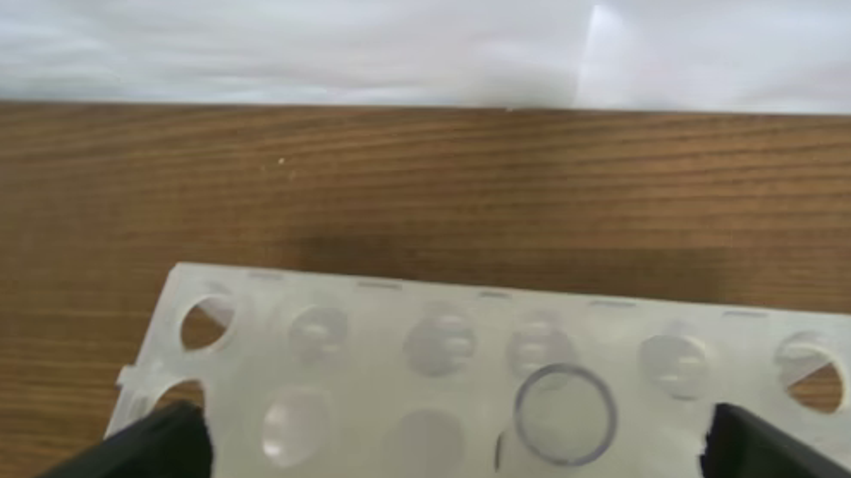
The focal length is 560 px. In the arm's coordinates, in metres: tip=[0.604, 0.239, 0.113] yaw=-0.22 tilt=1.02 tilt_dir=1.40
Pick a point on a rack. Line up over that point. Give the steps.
Rack: at (425, 404)
Going straight down, the gripper lands at: (468, 472)
Offset right in the image ≈ -0.011 m
Offset up in the image ≈ 0.015 m
Image right, in the arm's axes = (cos(yaw), sin(yaw)) = (cos(-0.22), sin(-0.22)) = (0.976, -0.218)
Image up, in the arm's axes = (-sin(yaw), cos(yaw)) = (0.218, 0.976)
Move = offset right × image right + offset up × image up = -0.011 × (0.976, -0.218) + 0.015 × (0.218, 0.976) = (-0.007, 0.017) m
Goal = tip + move = (0.604, 0.239) + (-0.007, 0.017) = (0.597, 0.256) m
Distance to move = √((-0.007)² + 0.017²) = 0.018 m
Already lined up (within 0.02 m)? 0.018 < 0.02, so yes
